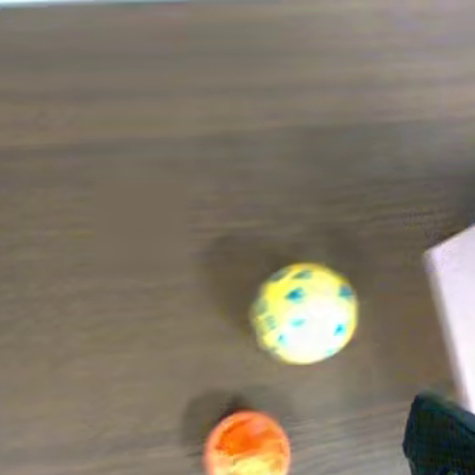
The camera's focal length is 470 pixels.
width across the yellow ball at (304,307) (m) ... 0.069
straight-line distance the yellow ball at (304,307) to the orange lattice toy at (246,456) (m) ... 0.103
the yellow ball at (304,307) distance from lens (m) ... 0.296
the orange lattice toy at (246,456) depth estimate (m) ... 0.300
